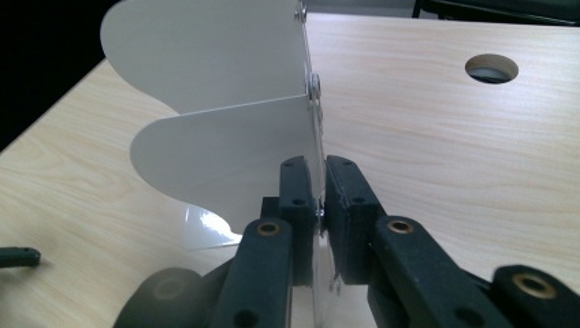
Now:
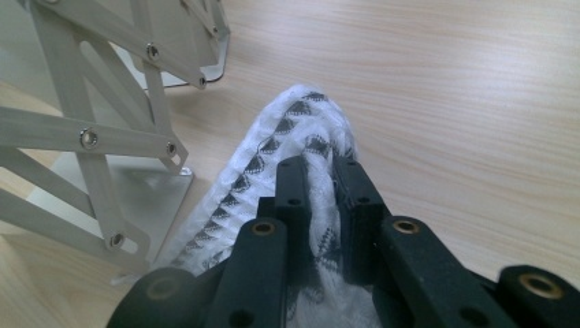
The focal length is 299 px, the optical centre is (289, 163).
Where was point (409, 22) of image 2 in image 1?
[543, 140]
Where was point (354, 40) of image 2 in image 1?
[481, 169]
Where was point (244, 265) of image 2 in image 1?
on the gripper
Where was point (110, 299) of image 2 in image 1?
out of view
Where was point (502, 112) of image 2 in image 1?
out of view
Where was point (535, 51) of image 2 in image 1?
out of view
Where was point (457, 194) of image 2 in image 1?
out of view
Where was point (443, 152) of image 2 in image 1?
out of view
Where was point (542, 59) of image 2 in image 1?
out of view
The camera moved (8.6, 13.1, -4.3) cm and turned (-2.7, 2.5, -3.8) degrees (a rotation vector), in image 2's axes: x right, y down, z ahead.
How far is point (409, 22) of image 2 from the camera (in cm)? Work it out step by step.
In image 1: (543, 140)
Lens distortion: small
With the camera's turn undone = (543, 140) rotated by (2.7, -2.5, 3.8) degrees = (524, 143)
Parallax in y = 143 - 22 = 121 px
Pixels from centre = 143 - 163 = -20 px
Depth = (focal length * move down - pixels from centre * move ahead) / parallax = (299 * 13.1 - (-20) * (-4.3)) / 121 = (3916.9 - 86) / 121 = 3830.9 / 121 = 31.7 cm
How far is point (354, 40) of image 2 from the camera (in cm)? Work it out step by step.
In image 1: (481, 169)
Lens distortion: small
With the camera's turn undone = (481, 169) rotated by (2.7, -2.5, 3.8) degrees = (463, 167)
Parallax in y = 167 - 40 = 127 px
Pixels from centre = 167 - 163 = 4 px
Depth = (focal length * move down - pixels from centre * move ahead) / parallax = (299 * 13.1 - 4 * (-4.3)) / 127 = (3916.9 - (-17.2)) / 127 = 3934.1 / 127 = 31.0 cm
